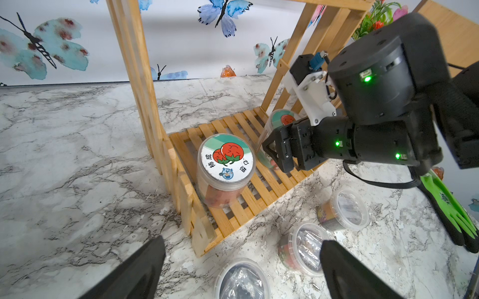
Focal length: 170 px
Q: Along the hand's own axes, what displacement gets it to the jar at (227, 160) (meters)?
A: Move 0.020 meters left, 0.026 meters down and 0.140 meters forward.
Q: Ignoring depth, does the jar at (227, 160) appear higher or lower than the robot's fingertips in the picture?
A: In the picture, the jar at (227, 160) appears higher than the robot's fingertips.
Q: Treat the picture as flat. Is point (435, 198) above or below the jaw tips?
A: In the picture, point (435, 198) is above the jaw tips.
